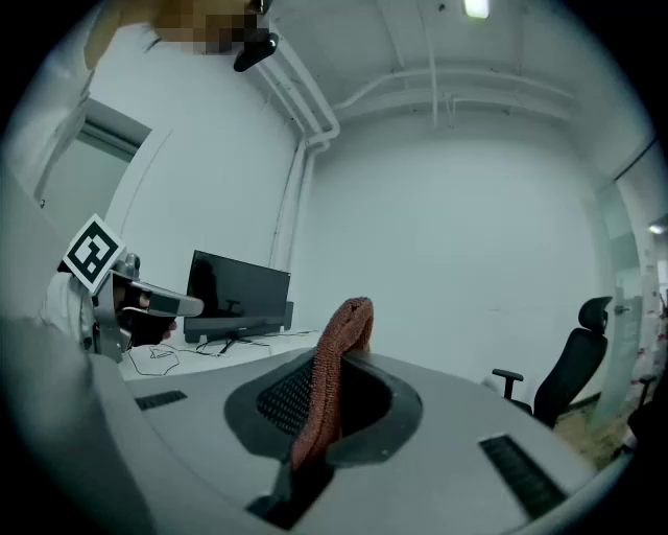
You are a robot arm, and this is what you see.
Could you check if the monitor seen at (x=239, y=295) is closer to the camera than 150 centimetres? Write 1 for yes and 0 for no.
Answer: 1
what depth is the point at (x=422, y=309) at
In cm, please. Roughly is fine.
Answer: 108 centimetres
Depth reading at the point at (x=213, y=163) in cm? Roughly is fine.
Answer: 74 centimetres
Tell me if the cloth seen at (x=335, y=375) is beyond 5 centimetres from the camera. Write 1 for yes and 0 for no.
Answer: 1
From the camera's viewpoint, is the point at (x=262, y=292) closer in than the point at (x=366, y=205)? Write 1 for yes and 0 for no.
Answer: 1
Is the point at (x=295, y=198) or is the point at (x=472, y=335) the farther one from the camera?
Answer: the point at (x=295, y=198)
